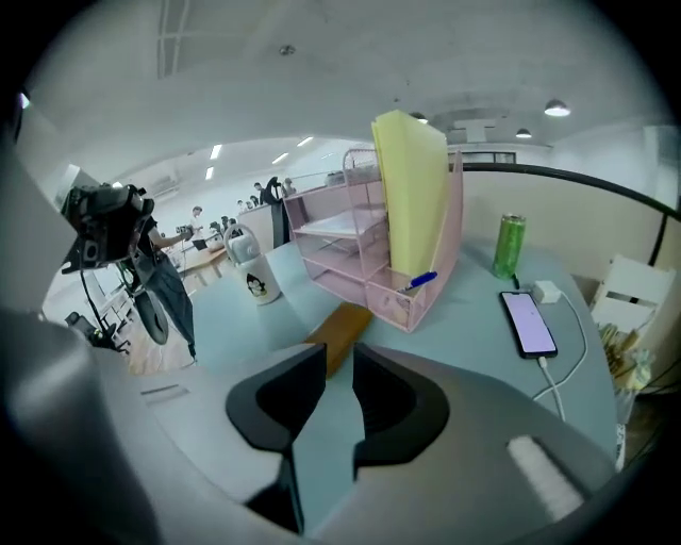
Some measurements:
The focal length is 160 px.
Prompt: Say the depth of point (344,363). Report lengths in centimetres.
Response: Around 23.1 centimetres

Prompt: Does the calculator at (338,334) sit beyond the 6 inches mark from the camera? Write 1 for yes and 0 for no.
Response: 1

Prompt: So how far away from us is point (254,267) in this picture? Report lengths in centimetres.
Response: Around 36.6 centimetres

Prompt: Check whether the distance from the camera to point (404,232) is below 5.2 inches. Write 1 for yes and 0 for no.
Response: 0

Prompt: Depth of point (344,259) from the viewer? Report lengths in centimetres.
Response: Around 38.1 centimetres

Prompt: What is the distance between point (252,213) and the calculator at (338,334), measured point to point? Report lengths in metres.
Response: Around 1.875 metres

